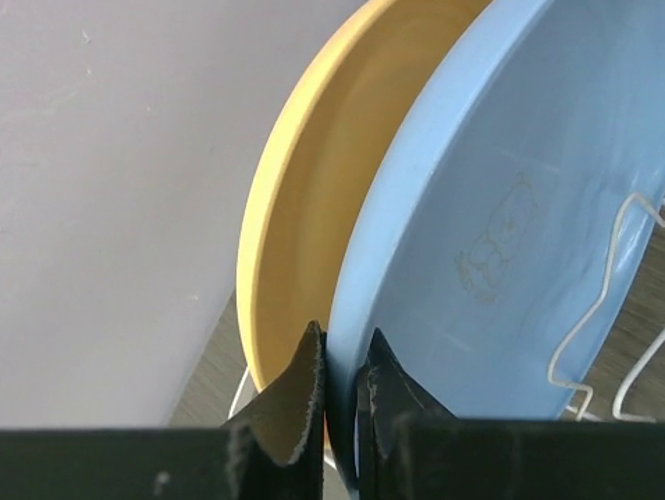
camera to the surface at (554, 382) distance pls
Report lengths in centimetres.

22.6 centimetres

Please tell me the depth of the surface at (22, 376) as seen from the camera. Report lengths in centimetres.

36.5 centimetres

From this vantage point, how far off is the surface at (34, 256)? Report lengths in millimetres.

335 millimetres

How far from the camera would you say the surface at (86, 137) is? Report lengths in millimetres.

326 millimetres

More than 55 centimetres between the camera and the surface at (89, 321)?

No

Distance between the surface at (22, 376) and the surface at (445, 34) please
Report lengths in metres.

0.339 metres

